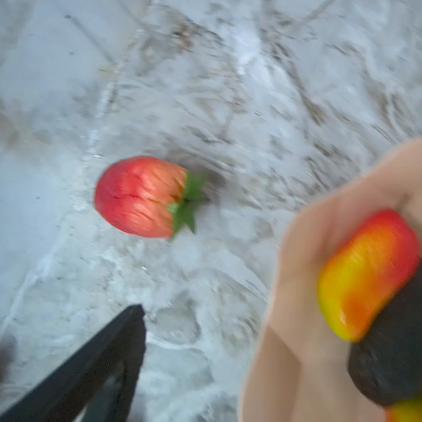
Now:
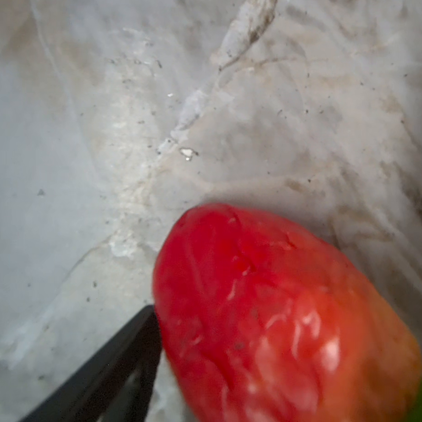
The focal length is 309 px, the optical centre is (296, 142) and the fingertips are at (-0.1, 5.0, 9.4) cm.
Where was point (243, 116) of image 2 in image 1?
[116, 133]
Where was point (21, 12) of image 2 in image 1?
[10, 130]
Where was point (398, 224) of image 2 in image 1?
[197, 148]
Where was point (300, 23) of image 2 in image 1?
[128, 89]
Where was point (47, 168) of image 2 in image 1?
[37, 186]
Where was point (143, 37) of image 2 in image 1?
[64, 119]
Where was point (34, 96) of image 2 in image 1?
[24, 160]
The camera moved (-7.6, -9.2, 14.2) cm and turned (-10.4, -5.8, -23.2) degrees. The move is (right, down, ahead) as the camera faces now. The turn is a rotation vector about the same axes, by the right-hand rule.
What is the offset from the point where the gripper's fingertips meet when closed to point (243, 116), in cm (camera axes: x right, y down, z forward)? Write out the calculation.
Match in image 1: (116, 133)
Lens distortion: small
With the camera's turn undone = (116, 133) rotated by (10.4, 5.8, 23.2) degrees = (177, 15)
Parallax in y = 15 − 116 = -101 px
Pixels from centre = 15 − 142 = -127 px
Depth = (focal length × move down − pixels from centre × move ahead) ÷ parallax = (309 × (-9.2) − (-127) × 14.2) ÷ (-101) = (-2842.8 − (-1803.4)) ÷ (-101) = -1039.4 ÷ (-101) = 10.3 cm
Right of the camera = (x − centre x) × depth ÷ focal length = (243 − 296) × 10.3 ÷ 309 = -1.8 cm
Down from the camera = (y − centre y) × depth ÷ focal length = (116 − 142) × 10.3 ÷ 309 = -0.9 cm
From the fingertips = (right, down, depth) − fingertips = (-1.8, -0.9, 10.3) − (-0.1, 5.0, 9.4) = (-1.7, -5.9, 0.9) cm
Would the fingertips close on that exact spot? no
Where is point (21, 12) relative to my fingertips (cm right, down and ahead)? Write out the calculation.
Match in image 1: (10, 130)
Lens distortion: small
With the camera's turn undone = (10, 130) rotated by (10.4, 5.8, 23.2) degrees = (86, -26)
Parallax in x = 86 − 21 = 65 px
Pixels from centre = 86 − 296 = -210 px
Depth = (focal length × move right − pixels from centre × move ahead) ÷ parallax = (309 × (-7.6) − (-210) × 14.2) ÷ 65 = (-2348.4 − (-2982)) ÷ 65 = 633.6 ÷ 65 = 9.7 cm
Right of the camera ≈ -8.7 cm
Down from the camera ≈ -3.8 cm
From the fingertips = (right, down, depth) − fingertips = (-8.7, -3.8, 9.7) − (-0.1, 5.0, 9.4) = (-8.6, -8.8, 0.3) cm
Would the fingertips close on that exact spot? no
